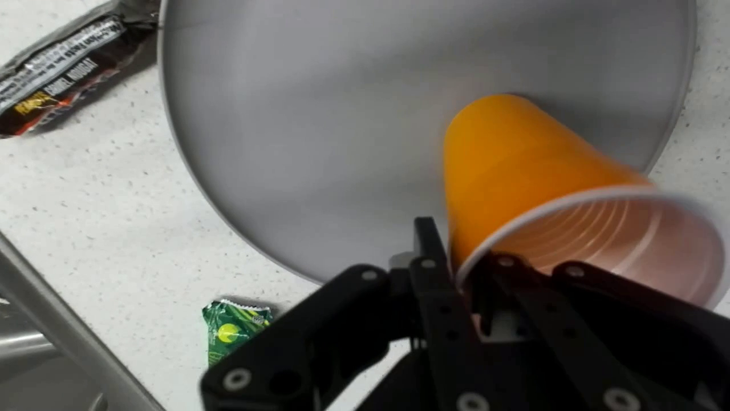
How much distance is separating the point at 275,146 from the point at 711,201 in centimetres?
26.9

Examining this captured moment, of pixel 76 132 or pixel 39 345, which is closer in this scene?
pixel 76 132

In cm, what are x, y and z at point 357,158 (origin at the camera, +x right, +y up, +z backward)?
(-0.7, 2.5, -24.6)

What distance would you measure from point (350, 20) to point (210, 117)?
0.305 ft

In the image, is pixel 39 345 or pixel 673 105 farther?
pixel 39 345

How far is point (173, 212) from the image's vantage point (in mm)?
277

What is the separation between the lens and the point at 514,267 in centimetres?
12.3

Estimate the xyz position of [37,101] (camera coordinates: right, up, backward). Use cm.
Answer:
(-17.1, 5.1, -21.5)

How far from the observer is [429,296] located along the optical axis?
102 millimetres

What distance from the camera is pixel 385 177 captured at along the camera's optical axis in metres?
0.252

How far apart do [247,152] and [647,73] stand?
0.216 metres

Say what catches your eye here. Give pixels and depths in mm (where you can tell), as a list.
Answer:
- cup (507, 153)
- plate (314, 125): 236 mm

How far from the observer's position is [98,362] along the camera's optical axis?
0.367m

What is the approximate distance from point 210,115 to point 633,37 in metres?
0.219

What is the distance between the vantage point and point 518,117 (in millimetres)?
184

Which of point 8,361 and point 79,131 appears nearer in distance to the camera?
point 79,131

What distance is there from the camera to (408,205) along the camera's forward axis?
0.262 m

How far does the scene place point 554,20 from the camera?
0.202 m
